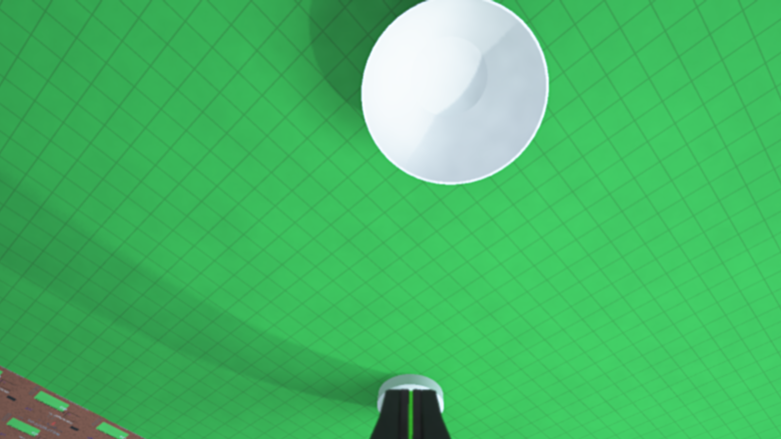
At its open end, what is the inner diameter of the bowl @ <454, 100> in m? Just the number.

0.133

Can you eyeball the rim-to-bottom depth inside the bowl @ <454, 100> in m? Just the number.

0.067

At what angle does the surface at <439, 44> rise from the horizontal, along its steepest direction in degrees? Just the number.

1

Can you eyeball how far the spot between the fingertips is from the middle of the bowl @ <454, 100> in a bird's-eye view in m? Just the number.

0.030

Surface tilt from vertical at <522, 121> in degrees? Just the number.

17

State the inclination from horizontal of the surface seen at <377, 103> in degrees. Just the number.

68

